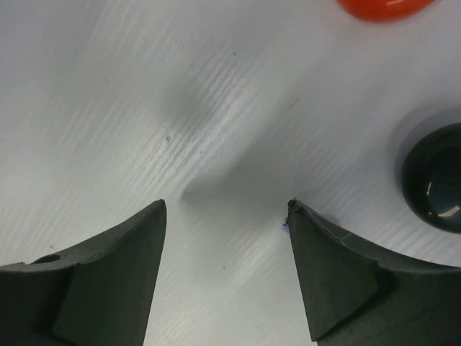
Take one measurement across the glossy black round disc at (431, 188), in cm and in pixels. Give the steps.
True span: about 4.0 cm
Endpoints: (431, 133), (431, 224)
Span in pixels = 224 - 133 = 91 px
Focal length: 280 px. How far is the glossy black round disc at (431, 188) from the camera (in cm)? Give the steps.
Depth = focal length * true span / span in pixels = 280 * 4.0 / 91 = 12.3 cm
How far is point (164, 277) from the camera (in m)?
0.181
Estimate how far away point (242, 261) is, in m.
0.166
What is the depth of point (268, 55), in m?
0.136
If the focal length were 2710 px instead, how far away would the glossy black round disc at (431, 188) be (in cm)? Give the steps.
Depth = focal length * true span / span in pixels = 2710 * 4.0 / 91 = 119.1 cm
